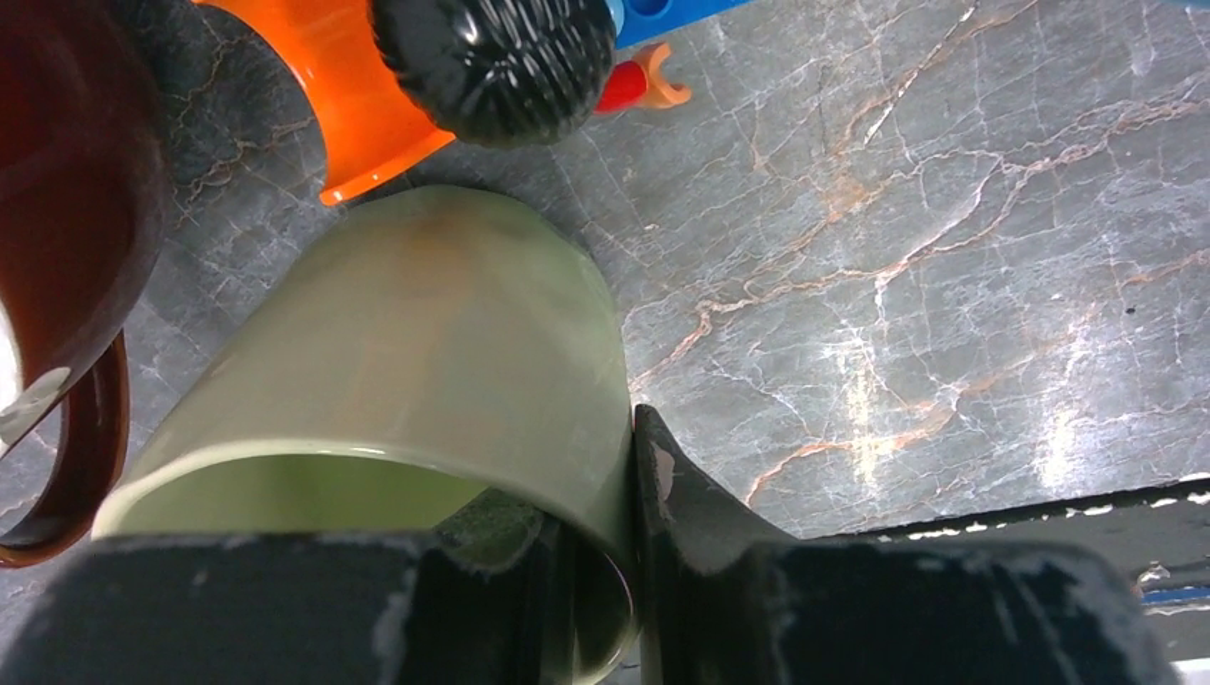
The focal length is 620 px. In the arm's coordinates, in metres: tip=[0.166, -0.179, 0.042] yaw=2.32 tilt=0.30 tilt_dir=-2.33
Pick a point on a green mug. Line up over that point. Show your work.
Green mug: at (414, 386)
Where the gripper would land: (606, 421)
Error right in the image ~ -0.024 m
Error up in the image ~ 0.047 m
Image right, in the arm's axes = (cos(yaw), sin(yaw)) = (cos(2.32), sin(2.32)) = (-0.681, 0.732)
Image up, in the arm's axes = (-sin(yaw), cos(yaw)) = (-0.732, -0.681)
Move = error right * image right + error up * image up = -0.024 * (-0.681, 0.732) + 0.047 * (-0.732, -0.681) = (-0.018, -0.050) m
Target = tip + move = (0.166, -0.179) + (-0.018, -0.050) = (0.148, -0.229) m
Distance to move = sqrt((-0.018)**2 + (-0.050)**2) = 0.053 m
Lined up before moving (within 0.02 m)? 0.053 >= 0.02, so no
